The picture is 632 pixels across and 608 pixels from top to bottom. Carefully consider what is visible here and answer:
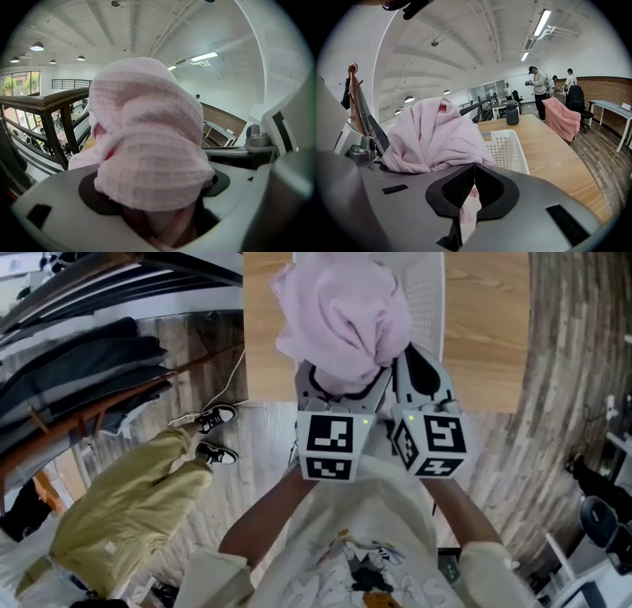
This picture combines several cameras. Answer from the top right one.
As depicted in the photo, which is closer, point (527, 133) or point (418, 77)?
point (527, 133)

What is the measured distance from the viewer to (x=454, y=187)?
68mm

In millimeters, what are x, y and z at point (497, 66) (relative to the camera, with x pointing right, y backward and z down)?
(1668, -4407, -4275)

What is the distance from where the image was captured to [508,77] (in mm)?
4510

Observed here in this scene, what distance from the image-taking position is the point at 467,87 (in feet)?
17.344

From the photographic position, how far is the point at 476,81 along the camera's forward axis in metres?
5.071

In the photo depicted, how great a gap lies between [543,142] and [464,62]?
209.86 inches

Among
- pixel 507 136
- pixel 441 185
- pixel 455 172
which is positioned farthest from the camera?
pixel 507 136

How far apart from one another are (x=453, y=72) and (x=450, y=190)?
5883 millimetres

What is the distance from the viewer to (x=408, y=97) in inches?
104.00

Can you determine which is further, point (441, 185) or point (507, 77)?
point (507, 77)

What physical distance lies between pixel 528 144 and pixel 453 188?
51.7cm

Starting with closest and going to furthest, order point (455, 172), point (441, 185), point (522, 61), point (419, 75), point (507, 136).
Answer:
point (441, 185)
point (455, 172)
point (507, 136)
point (419, 75)
point (522, 61)

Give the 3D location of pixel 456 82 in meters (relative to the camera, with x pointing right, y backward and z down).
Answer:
(-1.336, -5.169, -3.363)

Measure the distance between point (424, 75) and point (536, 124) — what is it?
5.035 m

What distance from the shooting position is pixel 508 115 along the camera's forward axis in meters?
0.698

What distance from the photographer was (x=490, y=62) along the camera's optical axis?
439.4cm

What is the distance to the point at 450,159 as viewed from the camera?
9.0cm

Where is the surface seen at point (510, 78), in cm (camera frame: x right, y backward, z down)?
(261.3, -449.1, -335.2)

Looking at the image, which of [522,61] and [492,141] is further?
[522,61]

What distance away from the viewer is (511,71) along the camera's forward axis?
4274 millimetres

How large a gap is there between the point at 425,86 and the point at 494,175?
584.5cm

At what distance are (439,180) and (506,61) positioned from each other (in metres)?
6.550
